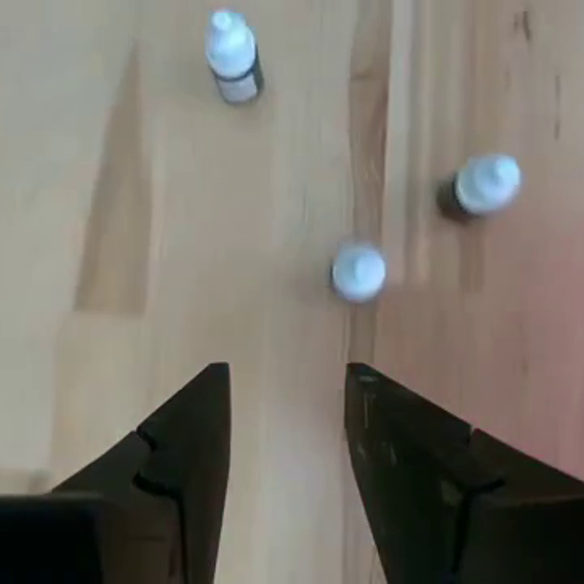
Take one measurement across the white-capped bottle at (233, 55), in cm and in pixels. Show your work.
True size ≈ 1.8 cm
Edges: (208, 62), (257, 50)
Size in the image = sqrt((257 - 208)^2 + (62 - 50)^2) = 50 px
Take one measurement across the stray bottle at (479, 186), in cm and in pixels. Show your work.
True size ≈ 2.0 cm
Edges: (474, 158), (485, 215)
Size in the image = sqrt((485 - 474)^2 + (215 - 158)^2) = 58 px
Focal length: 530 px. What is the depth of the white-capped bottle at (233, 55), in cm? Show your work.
Distance = focal length * true size / size in the image = 530 * 1.8 / 50 = 19.1 cm
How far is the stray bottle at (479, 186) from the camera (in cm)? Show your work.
Distance = focal length * true size / size in the image = 530 * 2.0 / 58 = 18.3 cm
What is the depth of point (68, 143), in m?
0.226
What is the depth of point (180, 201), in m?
0.220
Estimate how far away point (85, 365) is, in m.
0.230
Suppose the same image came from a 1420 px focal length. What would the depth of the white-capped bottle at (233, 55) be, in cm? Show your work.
Distance = focal length * true size / size in the image = 1420 * 1.8 / 50 = 51.1 cm
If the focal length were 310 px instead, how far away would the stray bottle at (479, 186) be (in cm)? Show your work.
Distance = focal length * true size / size in the image = 310 * 2.0 / 58 = 10.7 cm
